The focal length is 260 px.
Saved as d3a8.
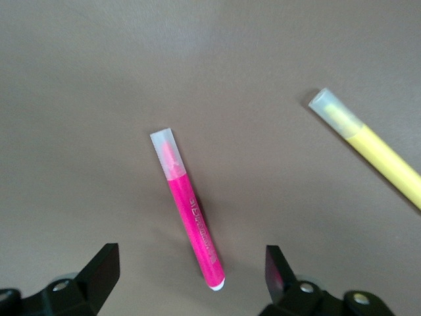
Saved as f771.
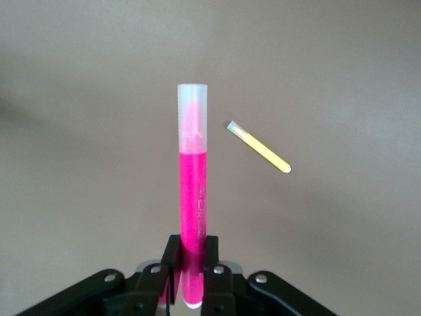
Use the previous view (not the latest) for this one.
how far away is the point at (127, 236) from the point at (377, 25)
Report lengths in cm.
23.4
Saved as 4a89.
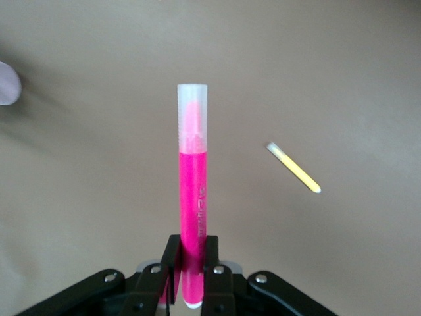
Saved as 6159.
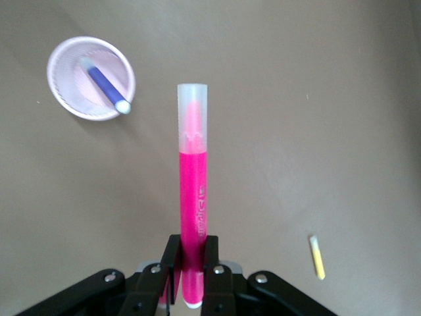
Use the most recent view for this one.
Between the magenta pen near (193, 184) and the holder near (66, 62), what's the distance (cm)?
27.0
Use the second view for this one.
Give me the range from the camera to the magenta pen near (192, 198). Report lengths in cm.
13.9
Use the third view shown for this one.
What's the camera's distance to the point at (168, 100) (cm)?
47.9
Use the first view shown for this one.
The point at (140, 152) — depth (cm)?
19.1
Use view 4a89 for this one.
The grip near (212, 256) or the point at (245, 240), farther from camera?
point at (245, 240)
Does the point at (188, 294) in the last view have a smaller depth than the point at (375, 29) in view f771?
Yes
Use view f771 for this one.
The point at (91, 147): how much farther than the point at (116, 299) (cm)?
36.2
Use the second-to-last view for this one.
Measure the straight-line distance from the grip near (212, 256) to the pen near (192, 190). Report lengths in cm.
3.6
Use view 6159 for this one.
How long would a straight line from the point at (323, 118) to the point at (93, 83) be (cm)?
41.4
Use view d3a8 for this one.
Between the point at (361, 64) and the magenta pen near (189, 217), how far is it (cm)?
15.8
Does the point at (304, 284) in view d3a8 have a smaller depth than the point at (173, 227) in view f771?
Yes
